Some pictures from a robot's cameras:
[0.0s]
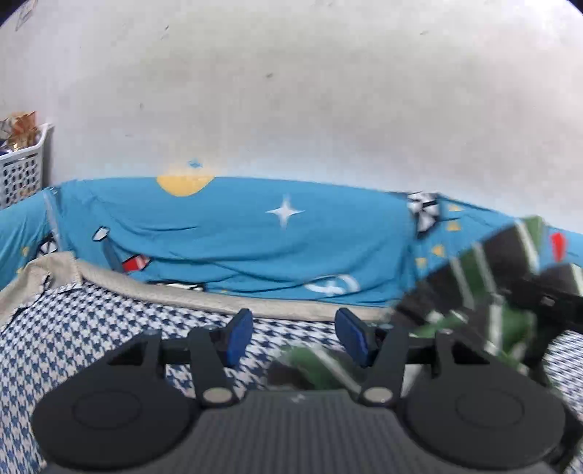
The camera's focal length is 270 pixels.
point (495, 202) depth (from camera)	15.9 in
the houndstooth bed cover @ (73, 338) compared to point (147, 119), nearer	the houndstooth bed cover @ (73, 338)
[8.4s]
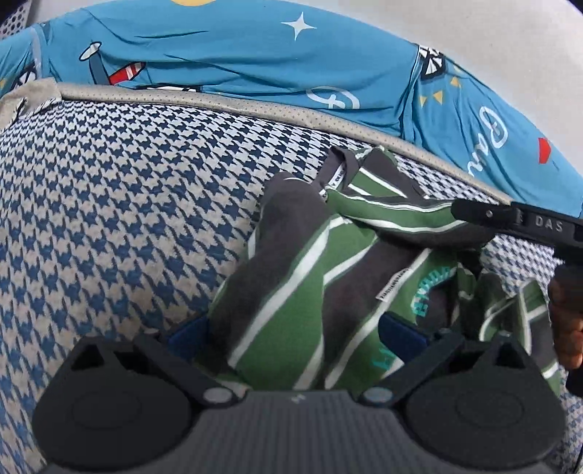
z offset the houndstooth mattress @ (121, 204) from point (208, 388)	5.1 in
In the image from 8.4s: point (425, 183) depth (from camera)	13.1 in
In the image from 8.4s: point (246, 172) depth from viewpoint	10.0 in
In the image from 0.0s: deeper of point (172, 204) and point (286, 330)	point (172, 204)
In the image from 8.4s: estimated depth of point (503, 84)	13.5 in
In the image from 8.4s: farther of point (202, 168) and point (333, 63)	point (333, 63)
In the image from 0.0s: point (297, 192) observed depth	15.4 in
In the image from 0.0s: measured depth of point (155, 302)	14.6 in
